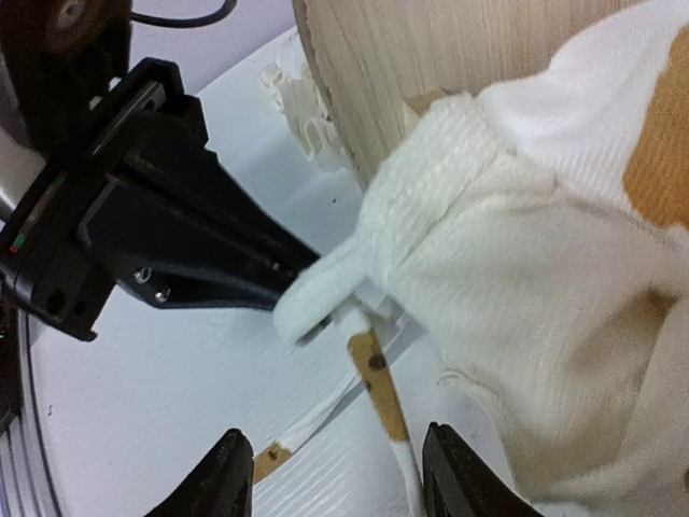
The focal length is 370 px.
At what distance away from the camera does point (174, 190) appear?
100mm

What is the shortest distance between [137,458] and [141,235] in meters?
0.190

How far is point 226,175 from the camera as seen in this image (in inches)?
4.22

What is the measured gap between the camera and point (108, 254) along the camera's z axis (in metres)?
0.090

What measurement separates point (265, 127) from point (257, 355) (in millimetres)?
227

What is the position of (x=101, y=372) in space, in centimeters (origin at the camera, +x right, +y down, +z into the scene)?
(-18.9, 9.0, 24.7)

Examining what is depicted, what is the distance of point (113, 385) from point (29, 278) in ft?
0.663

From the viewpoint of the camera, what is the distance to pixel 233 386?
205 millimetres

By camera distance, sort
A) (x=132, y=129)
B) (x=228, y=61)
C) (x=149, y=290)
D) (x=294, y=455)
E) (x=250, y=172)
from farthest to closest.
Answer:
(x=228, y=61), (x=250, y=172), (x=294, y=455), (x=149, y=290), (x=132, y=129)

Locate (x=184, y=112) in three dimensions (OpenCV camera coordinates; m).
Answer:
(-0.062, -0.060, 0.135)

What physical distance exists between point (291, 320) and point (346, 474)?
0.105 meters

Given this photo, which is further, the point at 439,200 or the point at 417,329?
the point at 417,329

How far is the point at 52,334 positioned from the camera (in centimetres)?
29.9

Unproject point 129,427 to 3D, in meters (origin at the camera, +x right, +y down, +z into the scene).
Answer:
(-0.144, 0.116, 0.212)

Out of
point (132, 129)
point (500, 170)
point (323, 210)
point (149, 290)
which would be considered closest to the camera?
point (500, 170)

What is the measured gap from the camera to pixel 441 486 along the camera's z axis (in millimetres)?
72

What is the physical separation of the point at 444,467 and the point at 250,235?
8.2cm

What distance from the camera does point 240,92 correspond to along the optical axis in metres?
0.411

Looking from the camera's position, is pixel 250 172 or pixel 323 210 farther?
pixel 250 172

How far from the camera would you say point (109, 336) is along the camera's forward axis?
265 mm

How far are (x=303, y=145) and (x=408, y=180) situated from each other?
208 mm

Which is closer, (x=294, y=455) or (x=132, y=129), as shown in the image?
(x=132, y=129)

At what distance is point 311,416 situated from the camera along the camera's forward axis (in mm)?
181
